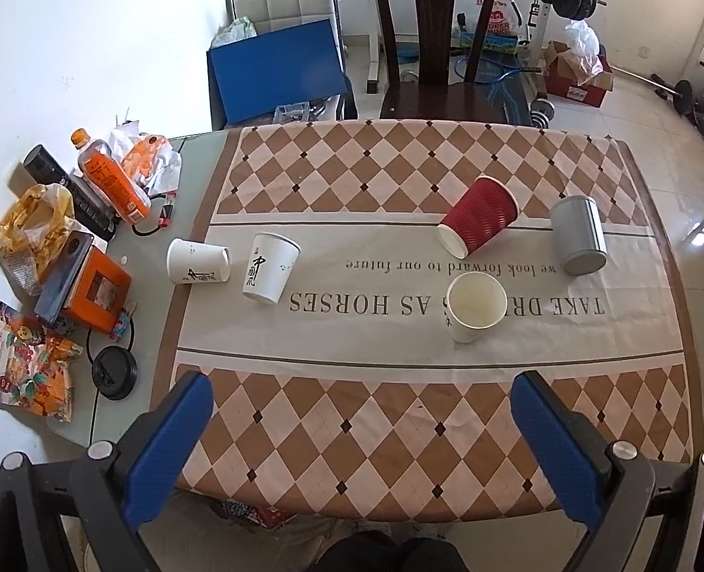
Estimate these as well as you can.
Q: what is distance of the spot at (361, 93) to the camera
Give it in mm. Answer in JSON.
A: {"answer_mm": 1901}
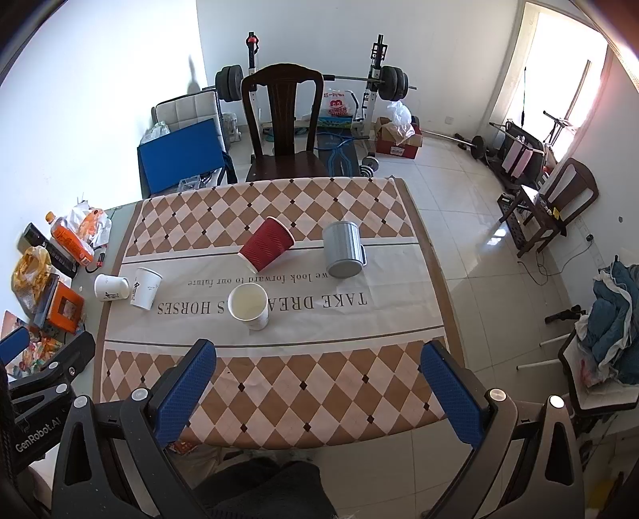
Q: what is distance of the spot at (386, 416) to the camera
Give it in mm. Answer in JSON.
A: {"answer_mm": 418}
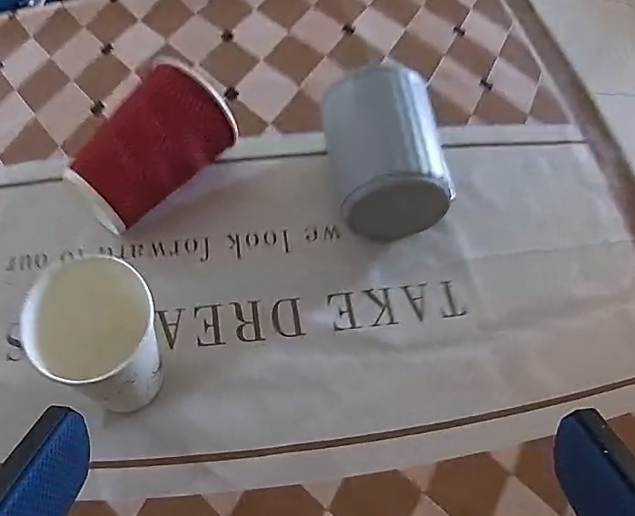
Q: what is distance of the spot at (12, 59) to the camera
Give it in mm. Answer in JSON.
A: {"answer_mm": 504}
